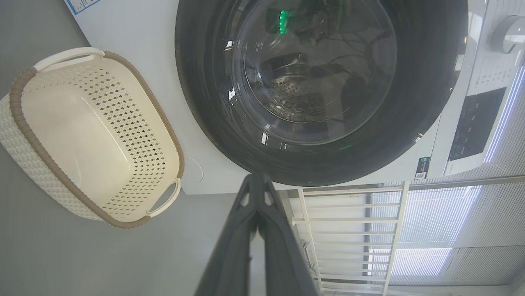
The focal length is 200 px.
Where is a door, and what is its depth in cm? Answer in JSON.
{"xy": [410, 102], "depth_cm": 33.3}
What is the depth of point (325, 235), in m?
1.864
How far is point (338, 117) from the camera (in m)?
0.411
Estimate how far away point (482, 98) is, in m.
0.321
